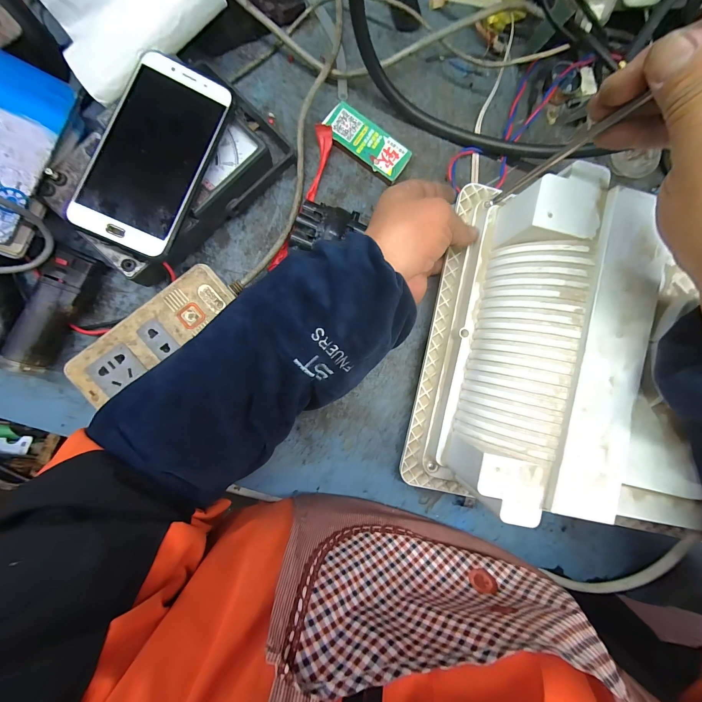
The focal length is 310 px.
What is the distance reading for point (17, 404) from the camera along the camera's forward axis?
282 mm

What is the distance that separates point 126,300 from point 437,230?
0.943 feet

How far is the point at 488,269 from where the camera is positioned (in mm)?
271

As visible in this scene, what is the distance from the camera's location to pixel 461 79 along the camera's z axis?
32.8 centimetres

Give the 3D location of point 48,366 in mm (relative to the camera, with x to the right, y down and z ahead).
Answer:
(-271, 14, 273)

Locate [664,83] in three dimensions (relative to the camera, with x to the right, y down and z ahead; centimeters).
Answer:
(14.5, -12.4, 14.1)

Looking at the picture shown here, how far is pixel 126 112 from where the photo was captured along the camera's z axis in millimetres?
241

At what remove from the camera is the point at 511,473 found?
21.6 centimetres

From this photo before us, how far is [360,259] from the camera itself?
0.633 feet

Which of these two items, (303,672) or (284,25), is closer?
(303,672)

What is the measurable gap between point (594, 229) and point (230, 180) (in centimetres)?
29.0

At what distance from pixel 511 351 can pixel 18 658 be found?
300mm

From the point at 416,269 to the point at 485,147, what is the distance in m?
0.209

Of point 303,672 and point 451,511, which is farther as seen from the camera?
point 451,511

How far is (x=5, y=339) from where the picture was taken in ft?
0.820

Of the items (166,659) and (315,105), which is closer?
(166,659)

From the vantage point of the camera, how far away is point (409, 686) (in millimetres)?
143

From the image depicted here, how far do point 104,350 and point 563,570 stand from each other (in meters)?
0.494

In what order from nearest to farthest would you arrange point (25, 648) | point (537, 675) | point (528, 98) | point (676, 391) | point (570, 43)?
point (25, 648), point (537, 675), point (676, 391), point (570, 43), point (528, 98)

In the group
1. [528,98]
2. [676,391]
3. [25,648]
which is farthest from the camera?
[528,98]

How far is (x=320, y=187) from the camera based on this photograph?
31.0 centimetres

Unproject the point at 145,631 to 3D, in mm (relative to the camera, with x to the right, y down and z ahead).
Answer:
(-99, 135, 147)

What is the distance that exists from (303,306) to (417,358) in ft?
0.531
